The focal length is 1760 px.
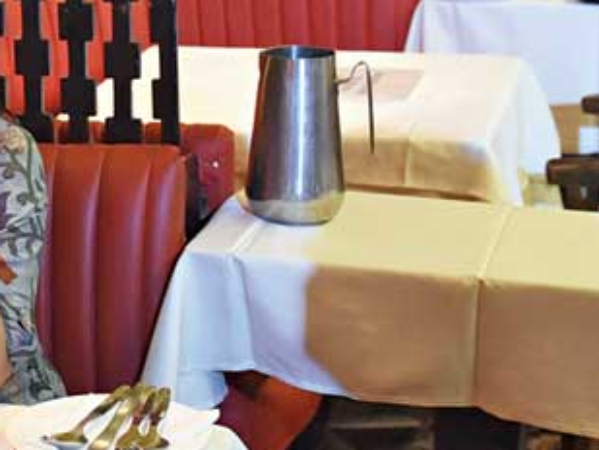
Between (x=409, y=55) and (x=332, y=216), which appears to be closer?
(x=332, y=216)

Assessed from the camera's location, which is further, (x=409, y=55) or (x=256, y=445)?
(x=409, y=55)

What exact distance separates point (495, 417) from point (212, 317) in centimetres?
46

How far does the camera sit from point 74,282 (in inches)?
104

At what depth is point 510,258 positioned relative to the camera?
2.62 meters

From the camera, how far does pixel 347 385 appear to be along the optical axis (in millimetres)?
2668

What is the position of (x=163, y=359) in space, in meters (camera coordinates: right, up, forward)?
(-0.20, -0.20, 2.63)

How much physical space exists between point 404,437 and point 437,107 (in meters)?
0.70

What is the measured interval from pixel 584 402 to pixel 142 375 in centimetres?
67

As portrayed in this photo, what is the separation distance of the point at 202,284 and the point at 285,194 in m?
0.21

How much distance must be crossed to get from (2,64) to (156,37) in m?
1.18

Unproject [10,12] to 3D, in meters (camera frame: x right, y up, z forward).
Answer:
(-0.58, 0.42, 3.50)

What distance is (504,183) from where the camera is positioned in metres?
3.56

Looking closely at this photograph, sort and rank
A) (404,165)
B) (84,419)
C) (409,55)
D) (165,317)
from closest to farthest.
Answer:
(84,419), (165,317), (404,165), (409,55)

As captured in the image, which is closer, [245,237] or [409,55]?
[245,237]

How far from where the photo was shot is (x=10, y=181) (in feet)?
7.29

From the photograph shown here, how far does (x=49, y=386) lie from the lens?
2.27 m

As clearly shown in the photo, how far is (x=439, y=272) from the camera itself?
2.58 metres

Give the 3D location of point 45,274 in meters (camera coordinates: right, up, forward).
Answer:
(-0.38, -0.07, 2.65)

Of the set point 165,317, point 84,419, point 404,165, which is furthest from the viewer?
point 404,165

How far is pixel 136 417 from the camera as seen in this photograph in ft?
6.05

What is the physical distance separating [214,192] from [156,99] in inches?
7.5

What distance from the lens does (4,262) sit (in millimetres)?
2181
